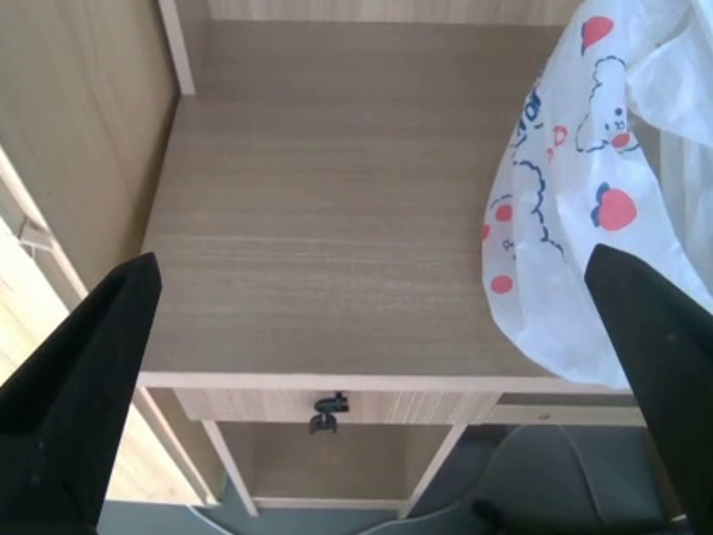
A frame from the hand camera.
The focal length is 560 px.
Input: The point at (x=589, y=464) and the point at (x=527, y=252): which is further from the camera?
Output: I think the point at (x=589, y=464).
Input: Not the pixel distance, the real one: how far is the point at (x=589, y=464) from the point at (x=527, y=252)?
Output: Approximately 852 mm.
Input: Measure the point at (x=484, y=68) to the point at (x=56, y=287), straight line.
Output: About 512 mm, straight-line.
